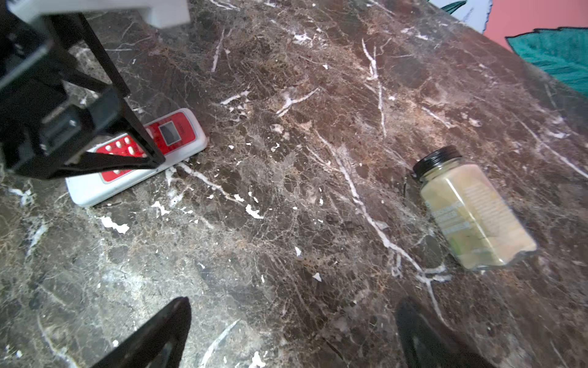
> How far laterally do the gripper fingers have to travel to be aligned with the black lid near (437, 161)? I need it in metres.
0.144 m to the right
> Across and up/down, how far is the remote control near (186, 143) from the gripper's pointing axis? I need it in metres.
0.109 m to the left / 0.031 m up
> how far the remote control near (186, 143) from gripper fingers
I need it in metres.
approx. 0.193 m
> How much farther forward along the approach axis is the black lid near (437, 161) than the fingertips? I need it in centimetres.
approx. 12.8 cm
